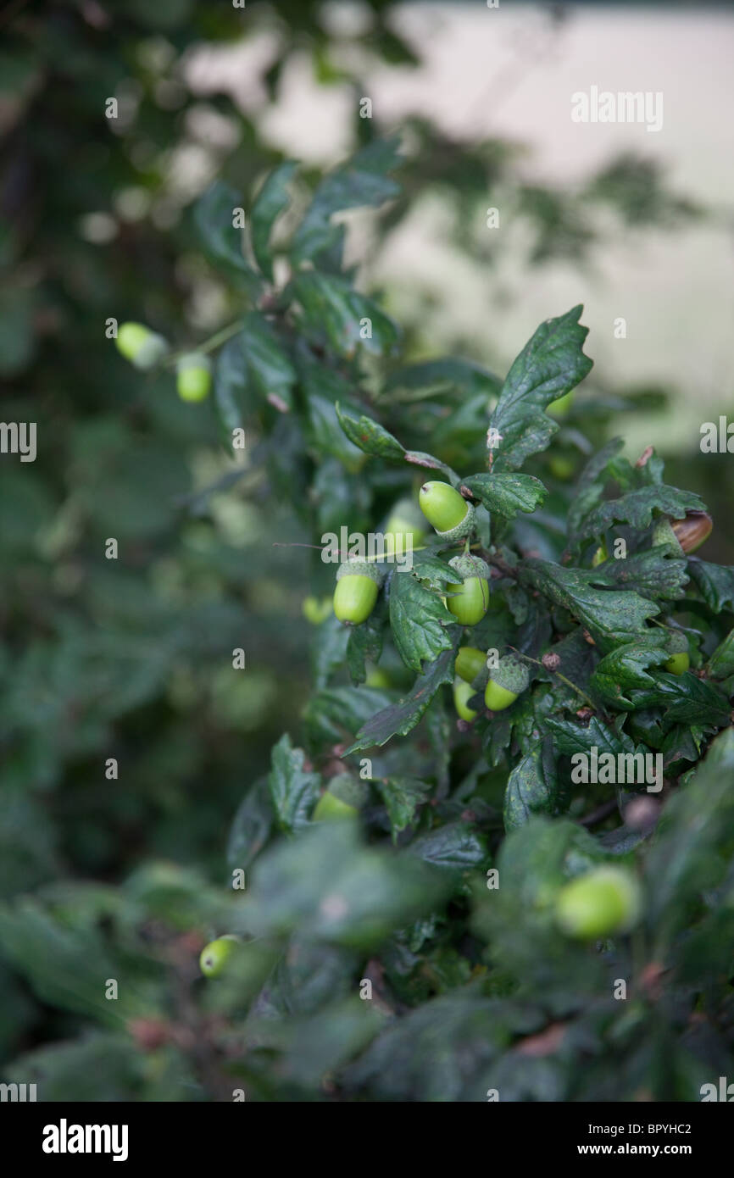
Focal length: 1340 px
Q: Farther one, the unripe acorn @ <598, 903> or the blurry green leaf @ <347, 196>?
A: The blurry green leaf.
Q: Estimate the unripe acorn @ <598, 903>'s real width, not how big it looks in the image. Measure in centimetres.
A: Roughly 1.6 cm.
